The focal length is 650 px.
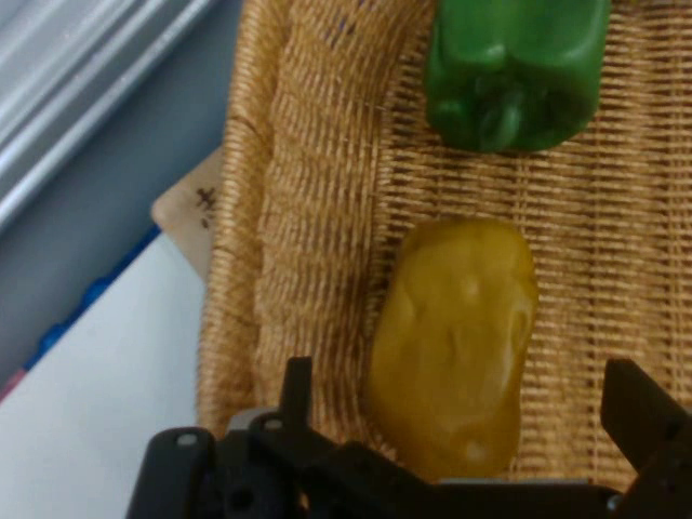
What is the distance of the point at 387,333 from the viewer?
0.715 feet

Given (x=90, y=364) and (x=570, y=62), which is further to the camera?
(x=90, y=364)

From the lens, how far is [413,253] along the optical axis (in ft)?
0.736

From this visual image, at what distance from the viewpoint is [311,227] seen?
0.255m

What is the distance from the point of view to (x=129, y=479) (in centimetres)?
28.6

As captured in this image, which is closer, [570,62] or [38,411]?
[570,62]

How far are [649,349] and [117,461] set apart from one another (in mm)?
223

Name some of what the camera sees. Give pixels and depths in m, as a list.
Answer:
- basket (293,216): 0.253 m
- yellow pepper (454,341): 0.211 m
- green pepper (518,66): 0.219 m

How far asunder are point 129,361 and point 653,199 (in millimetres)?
230

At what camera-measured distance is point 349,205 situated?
0.261 m

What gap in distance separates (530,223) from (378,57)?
0.302 feet

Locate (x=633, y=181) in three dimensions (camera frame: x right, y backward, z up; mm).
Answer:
(110, -254, 30)

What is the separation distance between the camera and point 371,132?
269mm

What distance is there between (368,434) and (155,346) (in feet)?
0.354

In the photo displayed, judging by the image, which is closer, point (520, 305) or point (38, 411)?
point (520, 305)

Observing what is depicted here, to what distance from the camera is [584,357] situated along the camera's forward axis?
0.804 ft

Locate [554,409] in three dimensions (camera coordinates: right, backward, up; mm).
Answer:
(76, -243, -56)

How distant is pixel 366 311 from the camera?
0.851 feet
